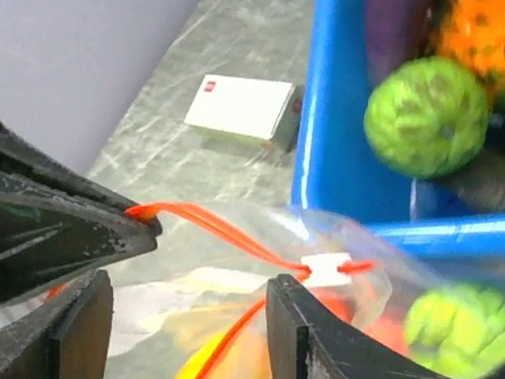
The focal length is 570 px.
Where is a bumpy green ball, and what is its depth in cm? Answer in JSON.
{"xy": [426, 120], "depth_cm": 33.3}
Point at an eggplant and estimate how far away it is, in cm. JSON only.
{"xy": [391, 28], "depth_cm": 36.8}
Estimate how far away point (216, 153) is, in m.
0.590
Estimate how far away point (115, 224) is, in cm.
23.3
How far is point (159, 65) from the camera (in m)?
0.700
